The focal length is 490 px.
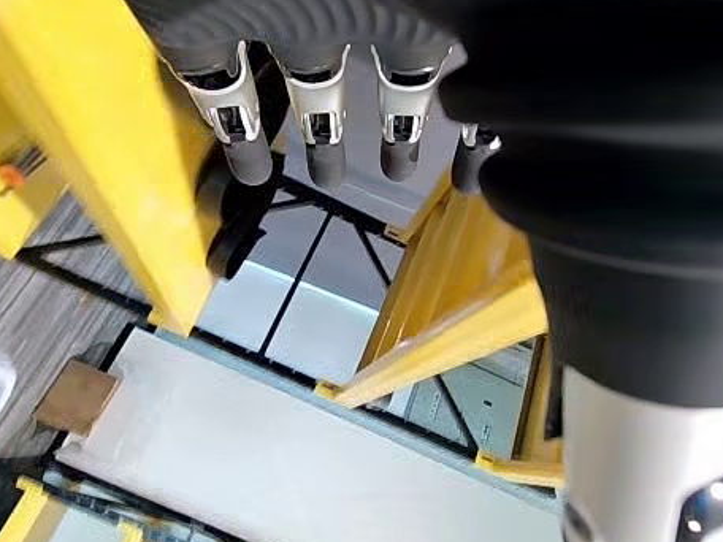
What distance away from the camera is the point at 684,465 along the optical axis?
85mm

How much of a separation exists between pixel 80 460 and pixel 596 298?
2.067 metres

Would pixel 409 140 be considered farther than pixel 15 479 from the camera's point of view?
No

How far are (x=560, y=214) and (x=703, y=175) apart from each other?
0.055 ft

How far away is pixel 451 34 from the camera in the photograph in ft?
0.257

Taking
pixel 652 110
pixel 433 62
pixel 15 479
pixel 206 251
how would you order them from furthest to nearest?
1. pixel 15 479
2. pixel 206 251
3. pixel 433 62
4. pixel 652 110

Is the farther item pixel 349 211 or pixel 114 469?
pixel 114 469

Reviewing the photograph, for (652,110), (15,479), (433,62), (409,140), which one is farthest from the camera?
(15,479)

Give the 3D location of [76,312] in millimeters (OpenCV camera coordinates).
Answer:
(-900, 134, 1553)

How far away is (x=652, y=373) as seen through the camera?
0.249 ft

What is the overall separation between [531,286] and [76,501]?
164.3 centimetres

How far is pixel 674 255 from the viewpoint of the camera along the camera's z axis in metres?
0.064

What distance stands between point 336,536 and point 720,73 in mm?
2223

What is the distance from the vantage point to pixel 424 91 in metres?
0.171

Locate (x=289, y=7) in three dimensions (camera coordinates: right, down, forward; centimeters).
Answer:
(-1.4, -5.0, 9.6)

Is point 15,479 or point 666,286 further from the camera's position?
point 15,479

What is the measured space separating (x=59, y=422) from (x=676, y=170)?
6.145ft

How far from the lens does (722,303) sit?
0.066 m

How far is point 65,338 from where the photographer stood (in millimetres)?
1557

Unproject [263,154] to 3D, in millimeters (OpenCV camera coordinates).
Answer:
(-40, -47, 202)

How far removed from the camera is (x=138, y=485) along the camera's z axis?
71.61 inches

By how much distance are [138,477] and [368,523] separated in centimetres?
93.4

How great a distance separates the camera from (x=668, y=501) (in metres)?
0.102
